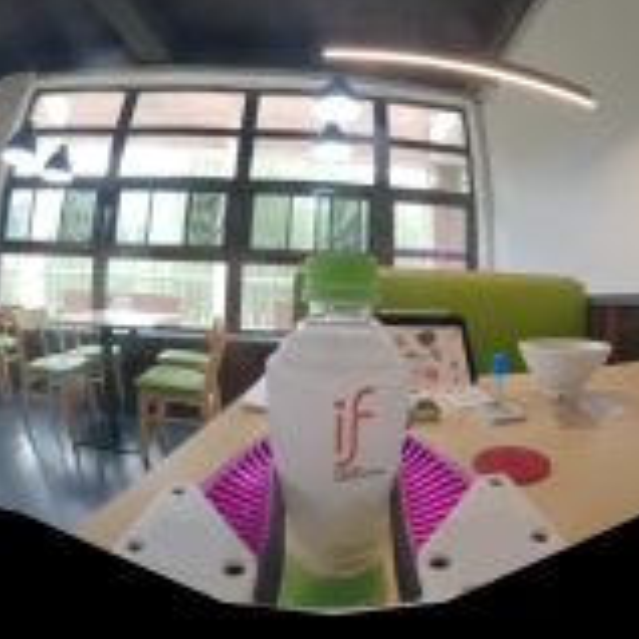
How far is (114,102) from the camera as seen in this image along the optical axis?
2.438 m

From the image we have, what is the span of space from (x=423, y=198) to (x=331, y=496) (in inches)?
123.05

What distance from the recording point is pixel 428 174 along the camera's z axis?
2868 mm

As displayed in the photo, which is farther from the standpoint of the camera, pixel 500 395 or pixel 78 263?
pixel 78 263

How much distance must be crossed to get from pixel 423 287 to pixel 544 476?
1044mm

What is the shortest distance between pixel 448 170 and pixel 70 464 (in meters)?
3.643

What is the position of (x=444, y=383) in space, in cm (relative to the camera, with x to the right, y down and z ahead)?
(25.5, 13.5, 68.8)

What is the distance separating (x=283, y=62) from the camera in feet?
8.279

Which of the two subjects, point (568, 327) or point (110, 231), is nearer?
point (568, 327)

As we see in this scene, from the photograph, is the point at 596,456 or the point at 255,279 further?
the point at 255,279

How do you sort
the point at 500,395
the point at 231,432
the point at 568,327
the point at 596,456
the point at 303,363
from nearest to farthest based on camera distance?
the point at 303,363 < the point at 596,456 < the point at 231,432 < the point at 500,395 < the point at 568,327

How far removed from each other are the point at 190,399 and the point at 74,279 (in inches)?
75.11

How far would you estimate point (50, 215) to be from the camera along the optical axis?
2.446m

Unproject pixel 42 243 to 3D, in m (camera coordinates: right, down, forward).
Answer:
(-2.633, -0.656, 2.461)

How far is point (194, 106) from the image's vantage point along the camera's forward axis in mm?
2648

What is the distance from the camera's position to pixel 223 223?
110.74 inches

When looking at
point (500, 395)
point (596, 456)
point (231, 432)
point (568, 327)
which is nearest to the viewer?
point (596, 456)

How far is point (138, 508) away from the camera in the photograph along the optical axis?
222 millimetres

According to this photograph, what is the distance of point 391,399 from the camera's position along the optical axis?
10.5cm

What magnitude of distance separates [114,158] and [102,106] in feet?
2.082

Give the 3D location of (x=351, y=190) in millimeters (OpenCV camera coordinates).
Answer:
(272, -1104, 2880)

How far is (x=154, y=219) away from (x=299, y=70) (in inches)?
72.76

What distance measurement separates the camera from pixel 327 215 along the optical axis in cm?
289.2
